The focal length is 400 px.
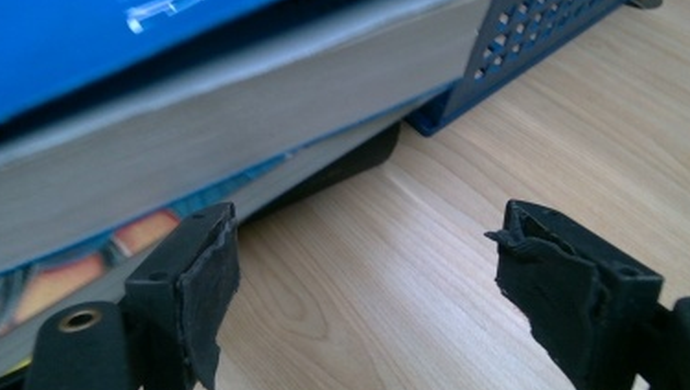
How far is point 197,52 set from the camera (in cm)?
11.2

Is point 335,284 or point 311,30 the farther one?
point 335,284

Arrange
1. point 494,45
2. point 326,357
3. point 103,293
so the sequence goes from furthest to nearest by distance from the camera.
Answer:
point 494,45 > point 326,357 > point 103,293

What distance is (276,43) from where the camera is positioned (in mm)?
115

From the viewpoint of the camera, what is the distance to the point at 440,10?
0.129m

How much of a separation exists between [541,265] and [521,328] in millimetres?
122

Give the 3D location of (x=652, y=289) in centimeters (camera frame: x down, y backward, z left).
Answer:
(1.5, -6.5, -5.0)

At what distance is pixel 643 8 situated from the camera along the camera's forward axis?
340 mm

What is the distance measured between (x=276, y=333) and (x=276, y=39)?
0.401 ft

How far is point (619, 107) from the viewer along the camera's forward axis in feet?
0.895

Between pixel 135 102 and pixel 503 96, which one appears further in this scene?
pixel 503 96

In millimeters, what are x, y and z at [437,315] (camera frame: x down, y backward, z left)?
(56, -186, -42)

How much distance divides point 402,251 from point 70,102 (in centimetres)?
15.1

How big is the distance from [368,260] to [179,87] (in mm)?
124

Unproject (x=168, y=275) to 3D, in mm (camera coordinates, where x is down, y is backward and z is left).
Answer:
(13, -65, 29)

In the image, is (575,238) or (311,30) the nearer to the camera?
(575,238)

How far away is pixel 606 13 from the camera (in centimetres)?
32.7

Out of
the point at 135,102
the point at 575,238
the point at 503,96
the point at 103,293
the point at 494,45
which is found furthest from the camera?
the point at 503,96

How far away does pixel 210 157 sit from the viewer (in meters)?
0.124

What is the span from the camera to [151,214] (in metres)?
0.126

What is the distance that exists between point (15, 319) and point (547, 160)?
25.7cm

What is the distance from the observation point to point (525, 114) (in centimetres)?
26.1

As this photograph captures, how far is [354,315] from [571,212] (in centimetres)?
13.5
